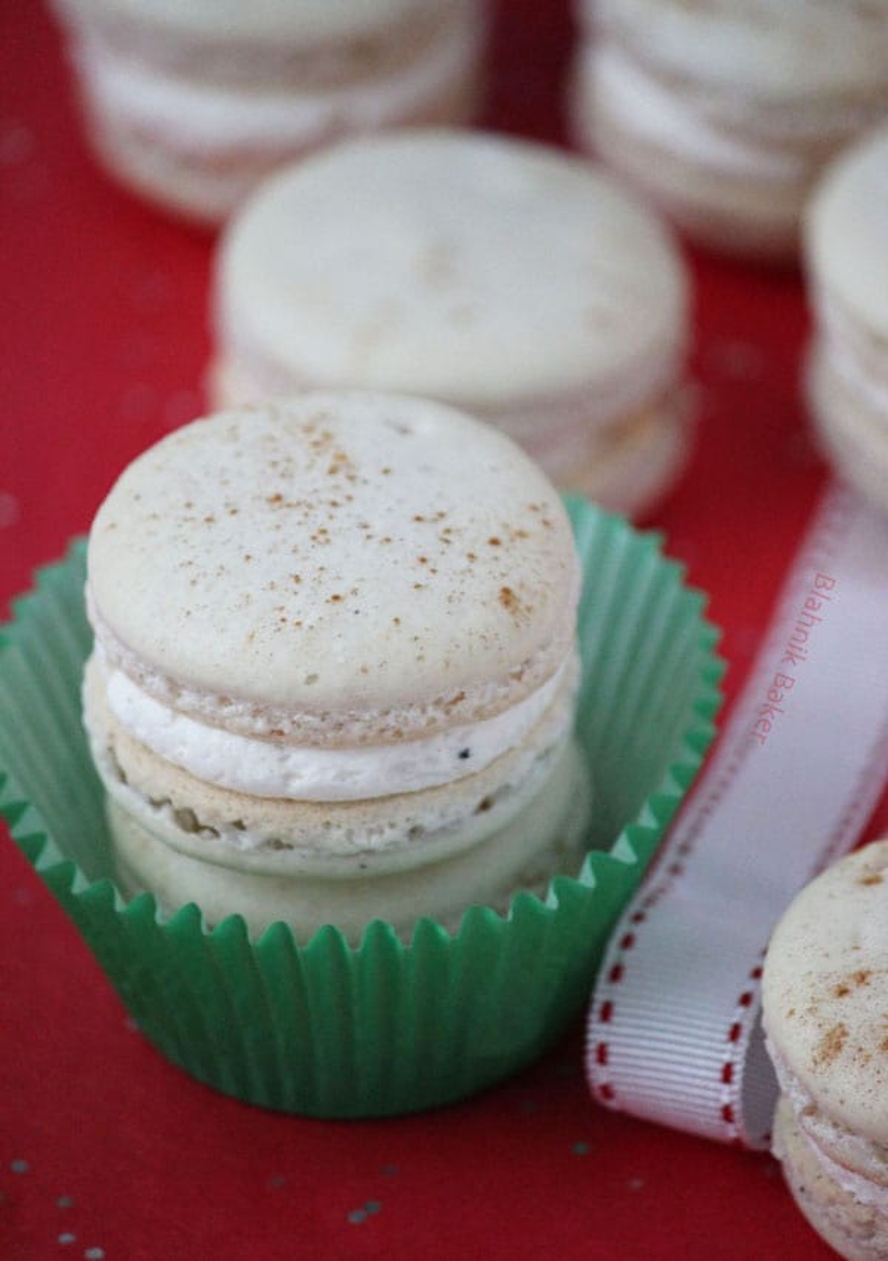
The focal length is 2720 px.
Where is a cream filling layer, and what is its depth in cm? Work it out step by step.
Location: (313, 760)
Edge pixels: (117, 720), (512, 746)
Span in pixels = sqrt((512 - 117)**2 + (746 - 720)**2) = 396 px
Real span ~ 3.3 cm
Depth = focal length * real span / span in pixels = 2720 * 3.3 / 396 = 22.7 cm
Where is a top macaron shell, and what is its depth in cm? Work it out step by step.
Location: (333, 572)
Edge pixels: (89, 567), (577, 576)
Span in pixels = sqrt((577 - 89)**2 + (576 - 567)**2) = 488 px
Real span ~ 4.1 cm
Depth = focal length * real span / span in pixels = 2720 * 4.1 / 488 = 22.9 cm
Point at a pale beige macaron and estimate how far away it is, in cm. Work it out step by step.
Location: (338, 668)
Edge pixels: (289, 401), (404, 934)
Span in pixels = sqrt((404 - 289)**2 + (934 - 401)**2) = 545 px
Real span ~ 4.6 cm
Depth = focal length * real span / span in pixels = 2720 * 4.6 / 545 = 23.0 cm
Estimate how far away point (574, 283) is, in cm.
31.7
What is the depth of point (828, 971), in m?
0.224
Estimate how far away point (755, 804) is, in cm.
27.6
